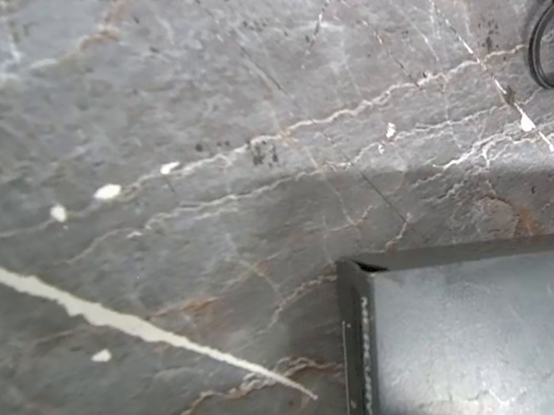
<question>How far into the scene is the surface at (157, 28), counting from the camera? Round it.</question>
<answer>Roughly 4 inches from the viewpoint.</answer>
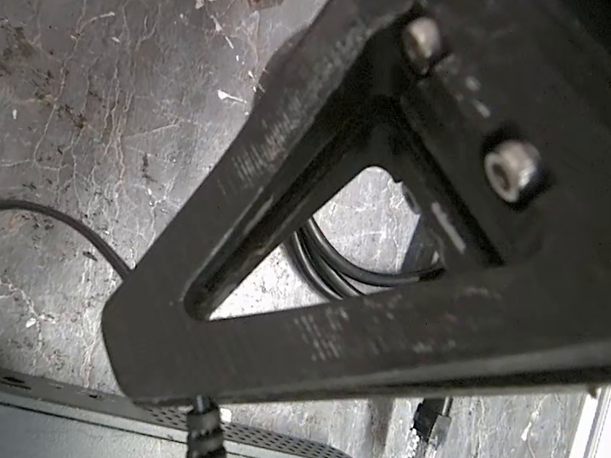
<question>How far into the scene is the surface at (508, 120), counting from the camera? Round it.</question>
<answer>Roughly 3 inches from the viewpoint.</answer>
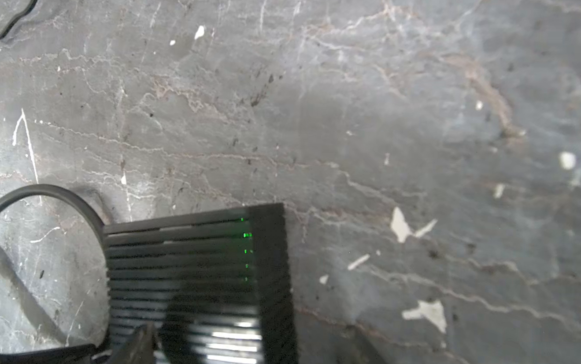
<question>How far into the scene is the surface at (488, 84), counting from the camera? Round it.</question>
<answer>Roughly 4 inches from the viewpoint.</answer>
